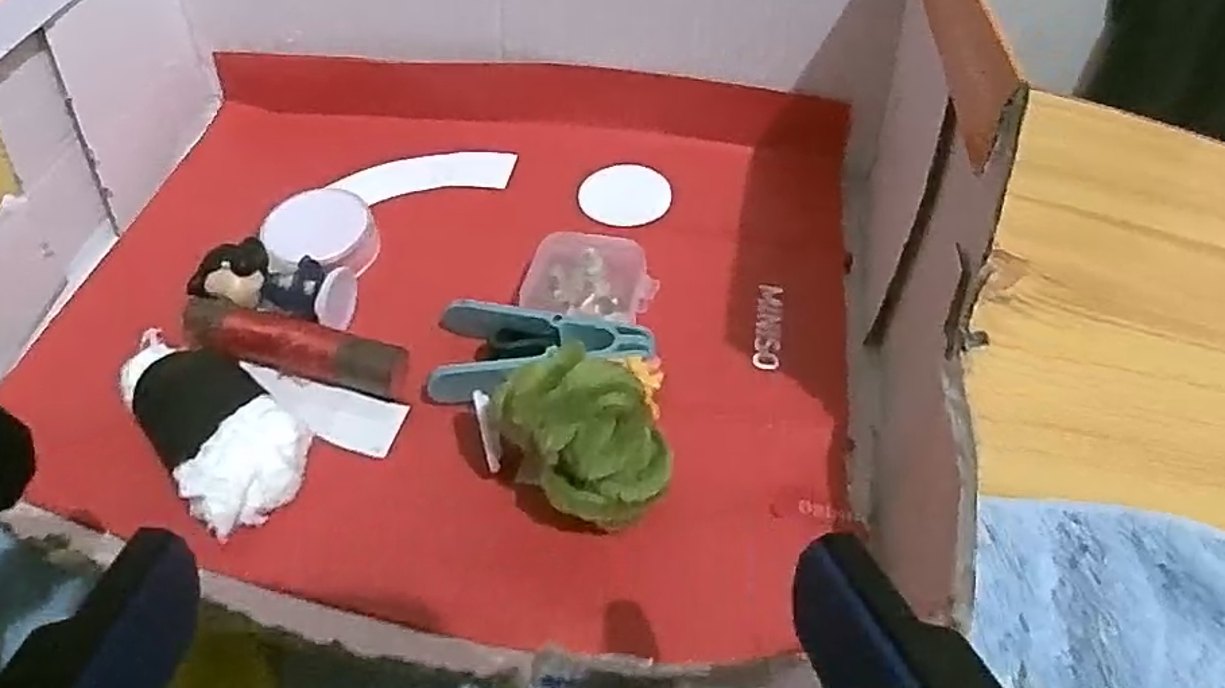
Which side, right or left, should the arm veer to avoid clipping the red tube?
right
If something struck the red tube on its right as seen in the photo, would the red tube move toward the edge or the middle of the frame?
the edge
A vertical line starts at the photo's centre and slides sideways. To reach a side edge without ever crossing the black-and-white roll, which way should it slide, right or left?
right
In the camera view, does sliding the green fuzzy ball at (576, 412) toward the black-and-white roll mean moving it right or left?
left
